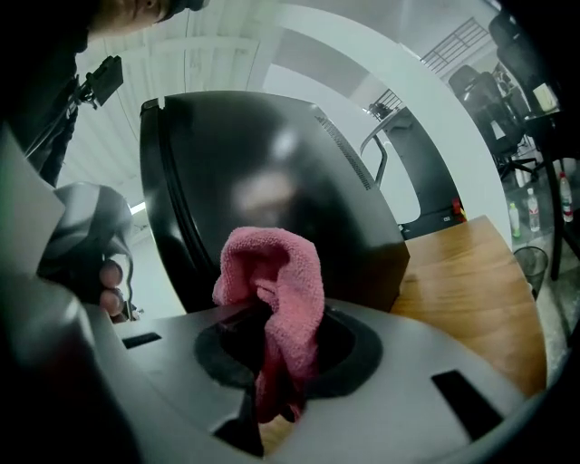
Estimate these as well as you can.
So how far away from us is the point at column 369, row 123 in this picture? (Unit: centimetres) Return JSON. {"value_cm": 230}
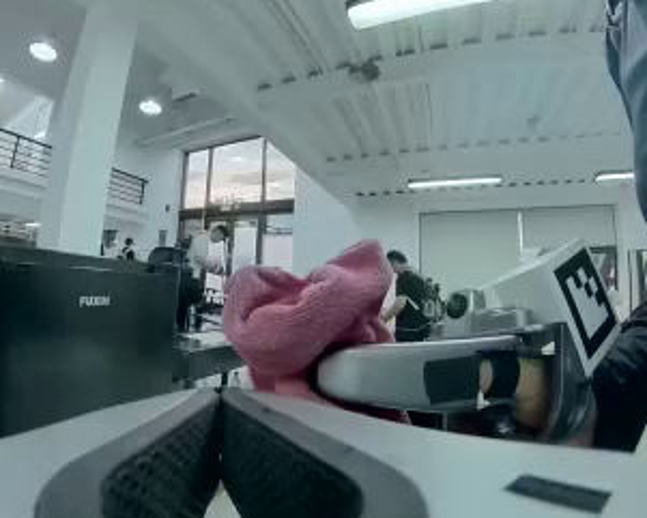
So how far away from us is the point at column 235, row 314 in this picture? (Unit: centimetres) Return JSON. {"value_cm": 16}
